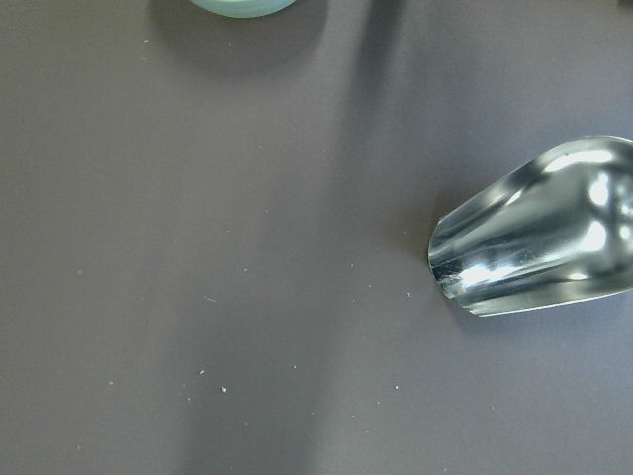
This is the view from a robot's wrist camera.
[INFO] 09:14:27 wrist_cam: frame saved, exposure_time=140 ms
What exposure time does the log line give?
140 ms
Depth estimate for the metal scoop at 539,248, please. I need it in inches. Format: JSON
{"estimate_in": 11.7}
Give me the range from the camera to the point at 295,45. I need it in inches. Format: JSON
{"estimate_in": 13.4}
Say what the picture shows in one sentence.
A shiny metal scoop-like object lies on a plain grey surface, with the edge of a pale green rounded object at the top.
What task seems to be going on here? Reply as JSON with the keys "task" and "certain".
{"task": "possibly getting ready to pick up or use a shiny metal scoop lying on a flat surface", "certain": false}
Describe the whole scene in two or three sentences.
A flat, dull grey surface with a few light specks fills most of the view. A shiny, curved metal object that looks like a scoop comes in from the right side, and part of a pale green rounded item shows at the top edge. Soft, darker bands of shadow run across the surface.
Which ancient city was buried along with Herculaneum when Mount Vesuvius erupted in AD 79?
Pompeii
